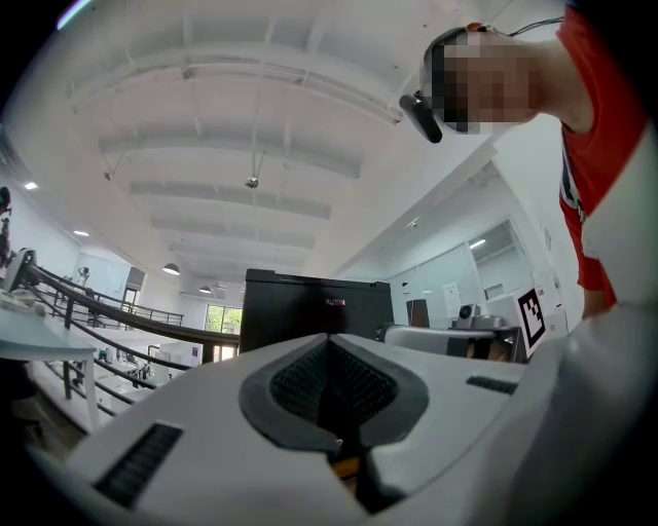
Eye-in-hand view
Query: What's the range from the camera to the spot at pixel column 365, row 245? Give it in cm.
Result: 232.0
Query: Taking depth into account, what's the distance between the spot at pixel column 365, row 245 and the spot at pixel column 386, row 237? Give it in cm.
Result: 33.7
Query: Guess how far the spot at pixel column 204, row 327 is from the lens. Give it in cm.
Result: 567.7
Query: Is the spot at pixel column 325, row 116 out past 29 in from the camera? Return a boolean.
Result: true
